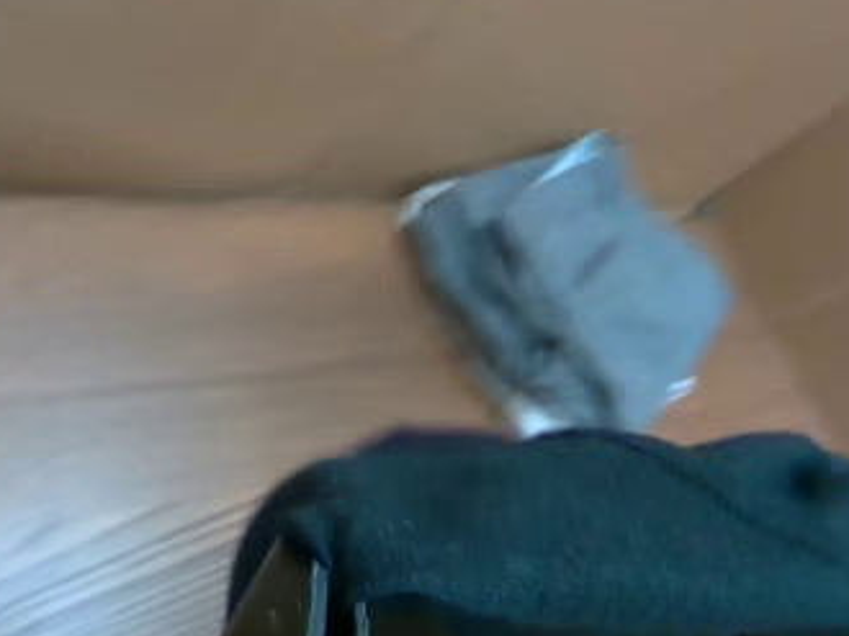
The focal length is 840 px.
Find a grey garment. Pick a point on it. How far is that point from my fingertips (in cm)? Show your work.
Where the fingertips would meet: at (332, 560), depth: about 9.5 cm
Grey garment: at (585, 299), depth: about 78.9 cm
Ahead = object depth - fingertip depth = 78.9 - 9.5 = 69.4 cm
Right of the fingertips: about 23.2 cm
Down from the fingertips: about -0.1 cm
Straight-line distance = sqrt(ahead^2 + right^2 + down^2) = sqrt(69.4^2 + 23.2^2 + (-0.1)^2) = 73.2 cm
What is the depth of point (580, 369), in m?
0.749
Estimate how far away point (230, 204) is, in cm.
75.3
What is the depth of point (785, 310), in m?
1.099
